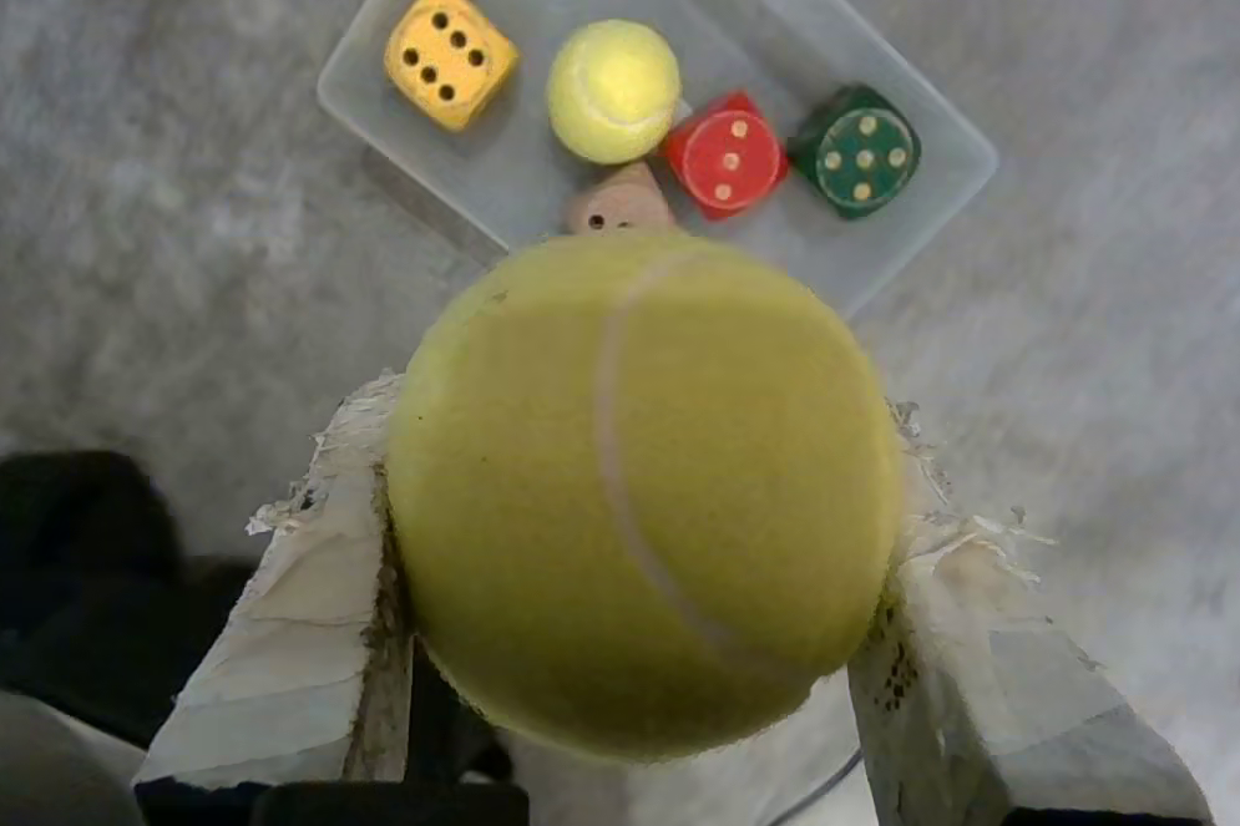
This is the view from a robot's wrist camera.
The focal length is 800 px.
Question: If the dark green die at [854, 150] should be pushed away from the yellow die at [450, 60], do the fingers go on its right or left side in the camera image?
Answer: left

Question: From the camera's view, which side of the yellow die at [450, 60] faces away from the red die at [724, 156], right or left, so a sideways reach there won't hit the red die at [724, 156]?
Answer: left

